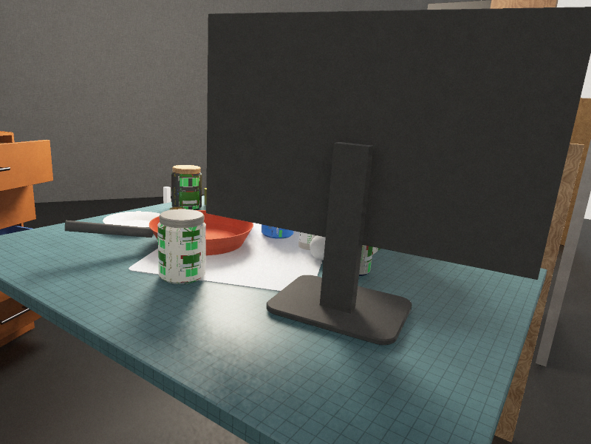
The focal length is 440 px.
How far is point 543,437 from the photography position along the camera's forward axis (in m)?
1.414

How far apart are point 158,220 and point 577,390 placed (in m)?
1.675

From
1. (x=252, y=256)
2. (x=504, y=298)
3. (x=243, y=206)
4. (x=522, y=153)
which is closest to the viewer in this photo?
(x=522, y=153)

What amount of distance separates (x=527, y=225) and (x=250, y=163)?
44.1 centimetres

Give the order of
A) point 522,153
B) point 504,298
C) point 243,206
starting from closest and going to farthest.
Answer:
point 522,153
point 243,206
point 504,298

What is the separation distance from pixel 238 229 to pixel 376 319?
50.2 centimetres

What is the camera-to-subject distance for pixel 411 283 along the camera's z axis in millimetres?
877

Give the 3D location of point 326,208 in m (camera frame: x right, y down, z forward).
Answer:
(0.052, -0.022, 0.716)

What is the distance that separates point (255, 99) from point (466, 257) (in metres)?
0.417

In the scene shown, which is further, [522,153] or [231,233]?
[231,233]

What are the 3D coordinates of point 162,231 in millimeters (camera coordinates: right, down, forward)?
(-237, 18, 775)

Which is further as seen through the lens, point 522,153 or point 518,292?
point 518,292

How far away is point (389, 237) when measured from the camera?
26.83 inches

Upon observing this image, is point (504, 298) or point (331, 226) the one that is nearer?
point (331, 226)

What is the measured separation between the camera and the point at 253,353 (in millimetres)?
604

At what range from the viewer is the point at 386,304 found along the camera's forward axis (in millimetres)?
751

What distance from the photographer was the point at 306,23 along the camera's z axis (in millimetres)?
663

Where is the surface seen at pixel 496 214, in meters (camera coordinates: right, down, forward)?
(0.281, -0.010, 0.609)

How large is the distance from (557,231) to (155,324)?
1087mm

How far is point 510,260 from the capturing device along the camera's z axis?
2.014 feet

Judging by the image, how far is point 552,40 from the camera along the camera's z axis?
537 millimetres

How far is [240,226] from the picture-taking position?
109.1 cm

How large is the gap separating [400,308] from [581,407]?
1305 mm
